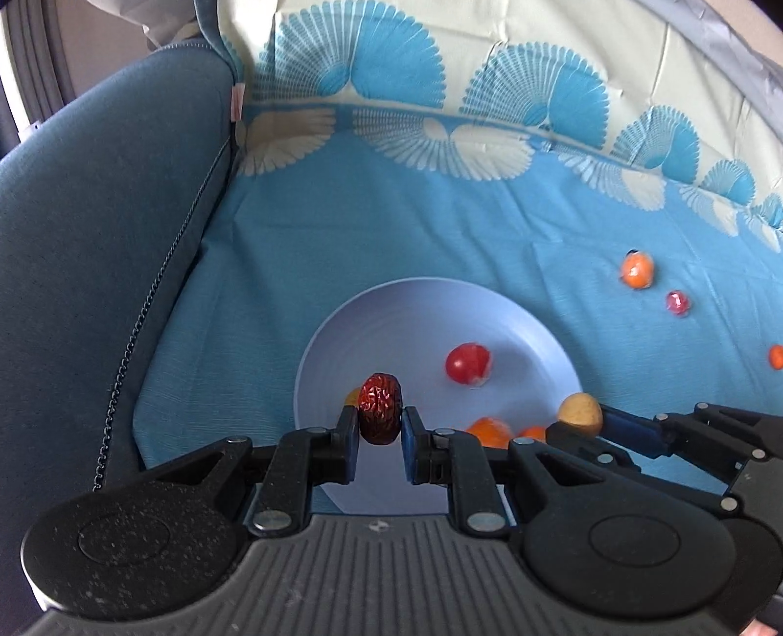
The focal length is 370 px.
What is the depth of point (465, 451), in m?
0.092
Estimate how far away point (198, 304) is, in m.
0.271
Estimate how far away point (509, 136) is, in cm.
47.3
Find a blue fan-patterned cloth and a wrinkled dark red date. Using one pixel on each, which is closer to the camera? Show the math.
Blue fan-patterned cloth: at (512, 193), depth ≈ 41.0 cm
Wrinkled dark red date: at (381, 392), depth ≈ 14.4 cm
Comparison: 14.4 < 41.0
Answer: wrinkled dark red date
